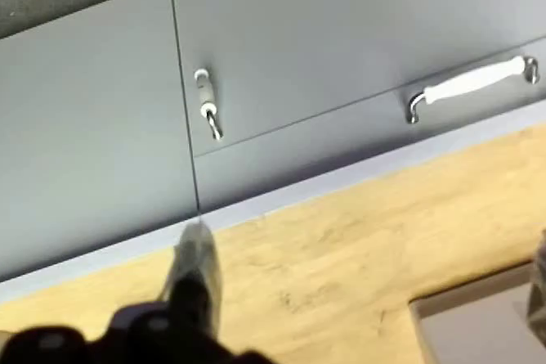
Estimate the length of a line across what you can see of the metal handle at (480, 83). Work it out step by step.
Actual size ≈ 13.1 cm
Edges: (408, 108), (537, 65)
Size in pixels = √((537 − 408)² + (108 − 65)²) = 136 px
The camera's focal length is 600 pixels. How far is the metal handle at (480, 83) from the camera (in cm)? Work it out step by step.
Distance = focal length × actual size / size in pixels = 600 × 13.1 / 136 = 57.8 cm
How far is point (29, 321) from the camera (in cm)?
64.1
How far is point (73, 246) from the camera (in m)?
0.662
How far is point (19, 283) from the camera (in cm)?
63.3
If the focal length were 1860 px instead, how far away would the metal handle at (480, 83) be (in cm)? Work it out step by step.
Distance = focal length × actual size / size in pixels = 1860 × 13.1 / 136 = 179.2 cm
